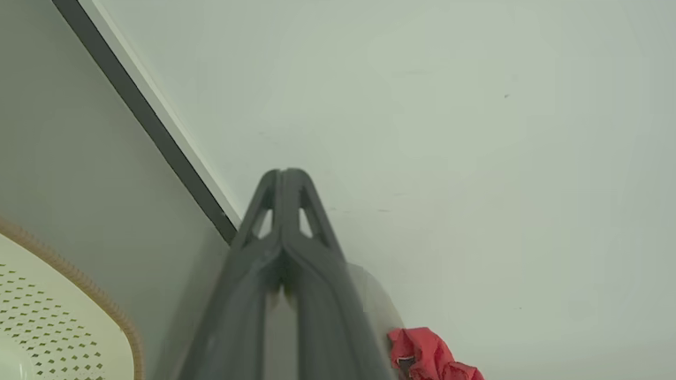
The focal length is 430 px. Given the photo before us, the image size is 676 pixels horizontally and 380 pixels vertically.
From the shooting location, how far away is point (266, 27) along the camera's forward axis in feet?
1.92

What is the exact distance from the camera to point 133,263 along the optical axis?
63.9cm

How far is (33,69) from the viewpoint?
0.52 m

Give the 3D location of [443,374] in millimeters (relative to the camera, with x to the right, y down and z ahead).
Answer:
(143, 253, 617)

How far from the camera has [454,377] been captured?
0.61 meters

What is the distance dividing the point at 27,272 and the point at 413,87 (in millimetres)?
547

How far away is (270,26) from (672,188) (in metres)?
0.73

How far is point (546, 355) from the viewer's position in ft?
3.73

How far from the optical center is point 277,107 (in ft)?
2.20

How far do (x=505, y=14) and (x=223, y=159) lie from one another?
48.6 centimetres

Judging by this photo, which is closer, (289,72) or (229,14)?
(229,14)

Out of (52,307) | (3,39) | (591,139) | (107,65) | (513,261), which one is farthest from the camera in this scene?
(513,261)

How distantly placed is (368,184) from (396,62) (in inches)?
9.11

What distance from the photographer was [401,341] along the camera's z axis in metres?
0.65

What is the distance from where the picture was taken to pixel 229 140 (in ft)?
2.33

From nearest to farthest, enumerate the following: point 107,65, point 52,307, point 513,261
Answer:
point 52,307
point 107,65
point 513,261

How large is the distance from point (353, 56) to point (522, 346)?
86.8cm

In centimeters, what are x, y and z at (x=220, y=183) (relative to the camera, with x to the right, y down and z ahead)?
(-21.6, -1.3, 77.0)

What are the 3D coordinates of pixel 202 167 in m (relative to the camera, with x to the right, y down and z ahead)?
(-0.242, -0.041, 0.743)

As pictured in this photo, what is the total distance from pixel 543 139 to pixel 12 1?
81.9cm

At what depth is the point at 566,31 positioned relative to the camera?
0.60 m

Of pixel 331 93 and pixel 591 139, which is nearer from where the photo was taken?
pixel 331 93

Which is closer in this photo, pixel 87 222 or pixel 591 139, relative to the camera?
pixel 87 222
